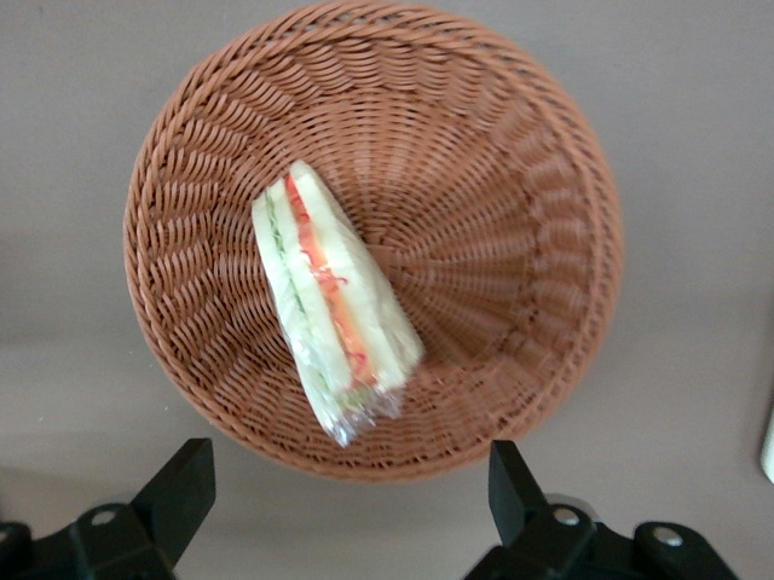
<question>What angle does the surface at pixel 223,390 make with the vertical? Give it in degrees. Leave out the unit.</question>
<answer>29</answer>
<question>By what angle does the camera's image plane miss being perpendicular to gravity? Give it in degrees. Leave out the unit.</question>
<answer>19</answer>
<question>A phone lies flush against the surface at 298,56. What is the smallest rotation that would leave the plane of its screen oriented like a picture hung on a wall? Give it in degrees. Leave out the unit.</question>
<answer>24</answer>
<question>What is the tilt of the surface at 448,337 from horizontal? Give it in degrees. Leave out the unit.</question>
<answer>2</answer>
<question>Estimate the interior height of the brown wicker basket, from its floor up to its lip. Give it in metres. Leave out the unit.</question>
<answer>0.04</answer>
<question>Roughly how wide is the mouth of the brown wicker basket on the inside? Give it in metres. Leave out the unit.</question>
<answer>0.27</answer>
